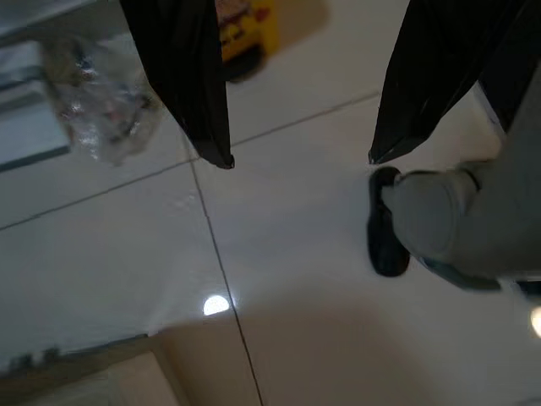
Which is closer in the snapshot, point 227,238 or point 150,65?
point 150,65

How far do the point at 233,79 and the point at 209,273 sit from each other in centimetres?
32.6

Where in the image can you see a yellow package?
(246, 24)

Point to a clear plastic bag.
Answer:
(105, 105)

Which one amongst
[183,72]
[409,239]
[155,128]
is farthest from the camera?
[155,128]

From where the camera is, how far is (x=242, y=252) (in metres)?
0.585

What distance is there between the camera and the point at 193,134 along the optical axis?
82mm

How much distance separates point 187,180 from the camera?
573mm

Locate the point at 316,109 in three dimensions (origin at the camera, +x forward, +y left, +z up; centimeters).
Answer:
(56.2, -7.4, 14.6)

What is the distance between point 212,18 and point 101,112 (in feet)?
1.797

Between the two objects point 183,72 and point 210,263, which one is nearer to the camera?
point 183,72

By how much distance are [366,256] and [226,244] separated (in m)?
0.238

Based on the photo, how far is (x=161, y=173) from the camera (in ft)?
1.871

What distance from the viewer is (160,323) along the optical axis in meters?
0.584

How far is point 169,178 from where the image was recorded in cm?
57.2

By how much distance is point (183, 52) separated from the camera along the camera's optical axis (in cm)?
6.6

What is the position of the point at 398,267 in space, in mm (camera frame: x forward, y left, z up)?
(548, -204, -110)

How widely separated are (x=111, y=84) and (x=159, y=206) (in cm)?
20.9

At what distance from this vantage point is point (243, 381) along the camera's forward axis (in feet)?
1.931
